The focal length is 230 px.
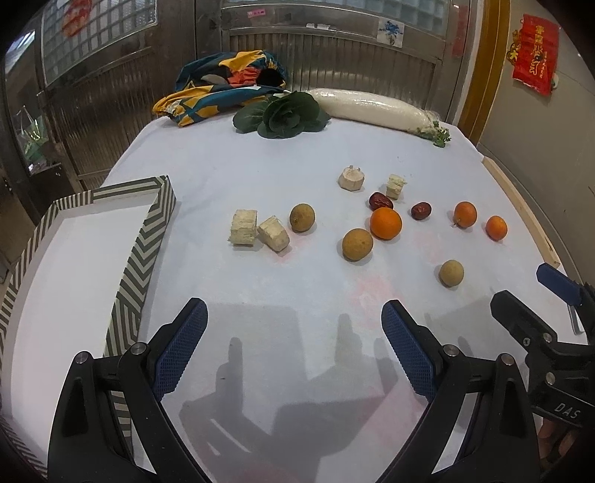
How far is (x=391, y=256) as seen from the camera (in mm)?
202

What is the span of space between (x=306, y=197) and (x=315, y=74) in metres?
0.503

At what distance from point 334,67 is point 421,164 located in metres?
0.410

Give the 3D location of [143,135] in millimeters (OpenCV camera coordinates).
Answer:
(-347, -246, 398)

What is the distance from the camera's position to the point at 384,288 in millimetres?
181

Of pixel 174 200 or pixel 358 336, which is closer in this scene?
pixel 358 336

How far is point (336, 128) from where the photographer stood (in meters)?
0.389

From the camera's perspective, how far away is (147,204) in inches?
9.22

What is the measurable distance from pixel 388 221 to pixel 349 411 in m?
0.164

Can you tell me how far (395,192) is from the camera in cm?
24.6

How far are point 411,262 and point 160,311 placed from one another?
0.226 m

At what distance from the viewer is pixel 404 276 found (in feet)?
0.617

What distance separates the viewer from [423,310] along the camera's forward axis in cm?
16.7

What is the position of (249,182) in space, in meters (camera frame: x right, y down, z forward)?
(-0.054, -0.072, 0.265)

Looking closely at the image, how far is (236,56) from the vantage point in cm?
42.7

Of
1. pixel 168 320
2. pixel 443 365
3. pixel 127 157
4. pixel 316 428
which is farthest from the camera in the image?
pixel 127 157

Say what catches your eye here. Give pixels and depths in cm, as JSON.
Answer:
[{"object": "striped box", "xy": [156, 207], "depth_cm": 19.0}]

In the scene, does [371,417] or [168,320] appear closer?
[371,417]
